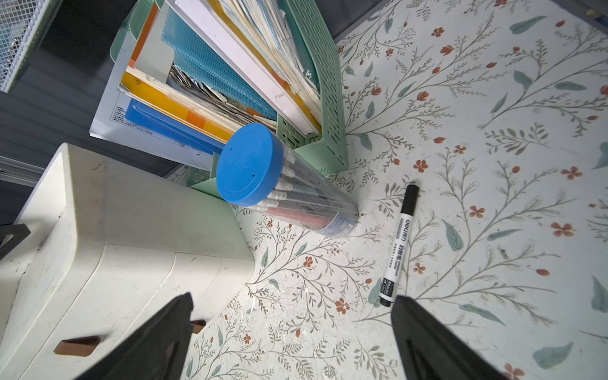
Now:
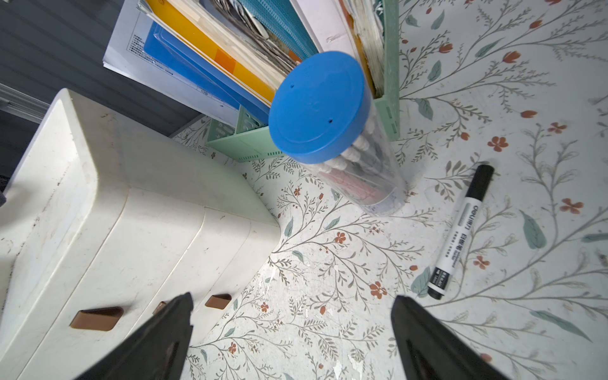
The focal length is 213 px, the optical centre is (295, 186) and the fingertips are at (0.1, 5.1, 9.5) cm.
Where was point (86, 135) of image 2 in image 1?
[74, 194]
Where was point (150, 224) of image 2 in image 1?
[123, 273]
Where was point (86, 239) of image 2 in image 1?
[65, 289]
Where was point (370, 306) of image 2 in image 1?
[337, 322]
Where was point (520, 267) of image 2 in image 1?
[448, 268]
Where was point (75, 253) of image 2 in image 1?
[56, 300]
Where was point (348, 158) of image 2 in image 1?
[275, 198]
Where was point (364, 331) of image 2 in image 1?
[333, 347]
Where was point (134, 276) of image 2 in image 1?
[109, 312]
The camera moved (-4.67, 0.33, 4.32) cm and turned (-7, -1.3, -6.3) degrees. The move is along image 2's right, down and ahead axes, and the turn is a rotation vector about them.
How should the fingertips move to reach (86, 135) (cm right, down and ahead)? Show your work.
In image 1: (74, 194)
Lens distortion: small, but non-square pixels can throw off triangulation
Estimated depth ≈ 19.1 cm
Right of the camera ≈ -18.8 cm
Down from the camera ≈ -4.3 cm
Offset = (right, down, depth) - fingertips = (-18.8, -4.3, 19.1) - (0.1, 5.1, 9.5) = (-18.9, -9.4, 9.6) cm
Is that point where the fingertips would close? no
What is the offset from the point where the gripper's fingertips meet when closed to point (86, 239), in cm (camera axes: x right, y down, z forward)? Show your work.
In image 1: (65, 289)
Lens distortion: small
Without the rotation = (65, 289) rotated by (7, 1.3, 6.3) degrees = (77, 233)
Disparity in x = 77 - 86 = -9 px, too small to triangulate
Estimated depth ≈ 16.8 cm
Right of the camera ≈ -16.5 cm
Down from the camera ≈ 3.9 cm
Offset = (right, down, depth) - fingertips = (-16.5, 3.9, 16.8) - (0.1, 5.1, 9.5) = (-16.6, -1.2, 7.3) cm
Is that point where the fingertips would close? no
